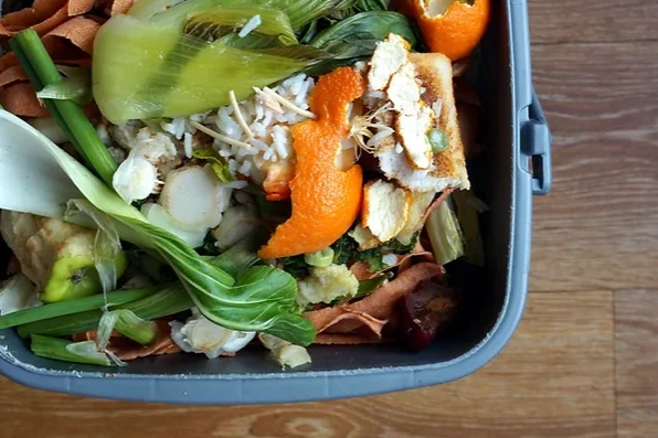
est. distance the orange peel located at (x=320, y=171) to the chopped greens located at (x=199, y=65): 63mm.
